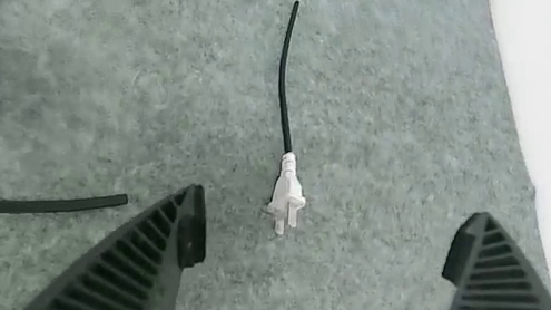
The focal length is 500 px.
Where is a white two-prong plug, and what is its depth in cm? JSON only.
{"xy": [288, 199], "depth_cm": 30.8}
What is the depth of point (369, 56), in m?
0.418
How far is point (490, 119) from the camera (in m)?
0.477
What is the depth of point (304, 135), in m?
0.350
